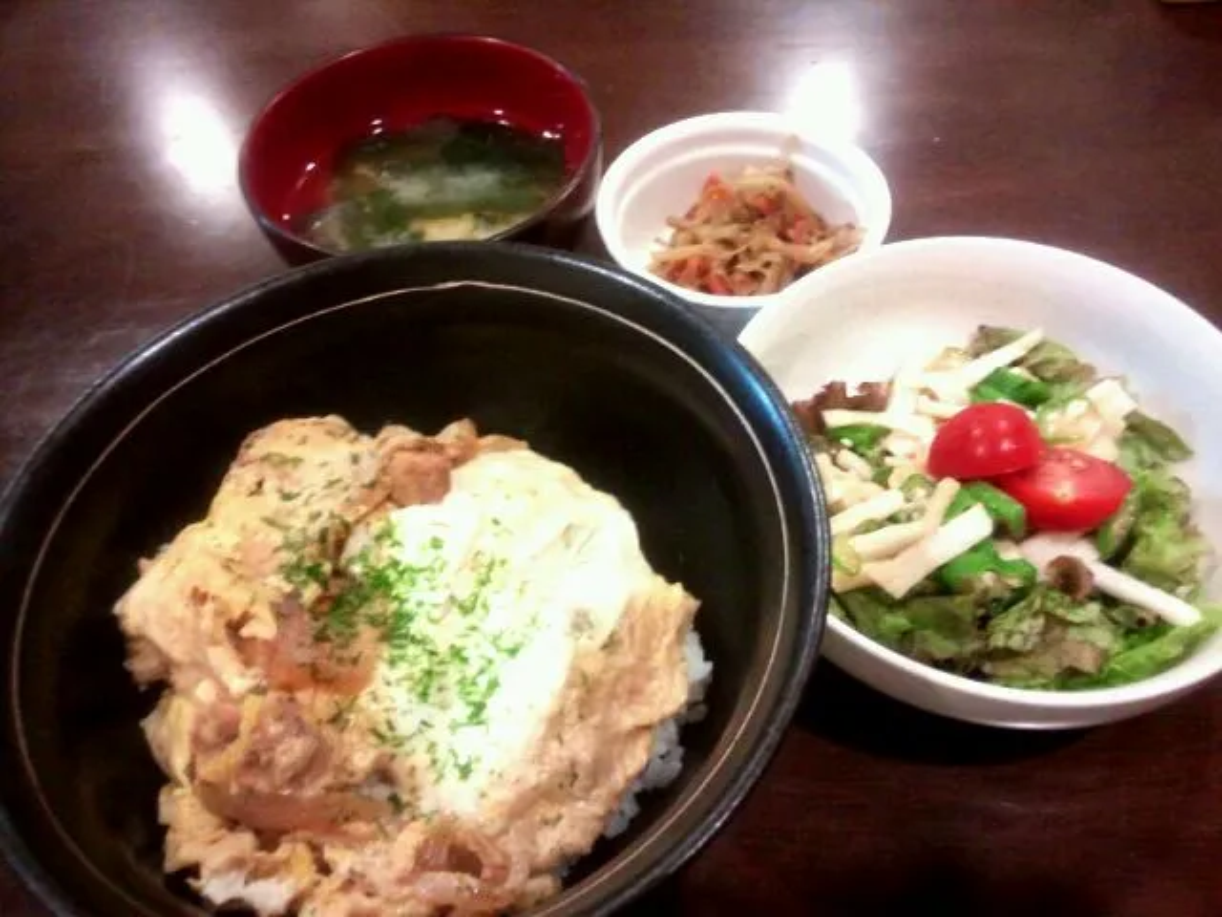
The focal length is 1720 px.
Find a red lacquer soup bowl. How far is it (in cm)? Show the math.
Location: (407, 104)
Endpoints: (243, 149), (590, 104)
Span in the image = √((590 - 243)² + (149 - 104)²) = 350 px
Actual span ≈ 10.4 cm
Depth = focal length · actual span / span in the image = 1720 · 10.4 / 350 = 51.1 cm
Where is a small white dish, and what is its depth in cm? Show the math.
Location: (724, 153)
Endpoints: (598, 199), (881, 176)
Span in the image = √((881 - 598)² + (199 - 176)²) = 284 px
Actual span ≈ 8.7 cm
Depth = focal length · actual span / span in the image = 1720 · 8.7 / 284 = 52.7 cm
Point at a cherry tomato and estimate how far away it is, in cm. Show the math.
Location: (1068, 490)
Endpoints: (993, 482), (1129, 490)
Span in the image = √((1129 - 993)² + (490 - 482)²) = 136 px
Actual span ≈ 3.5 cm
Depth = focal length · actual span / span in the image = 1720 · 3.5 / 136 = 44.3 cm
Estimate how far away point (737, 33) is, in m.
0.60
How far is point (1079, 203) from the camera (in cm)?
53.3
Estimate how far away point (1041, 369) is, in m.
0.47
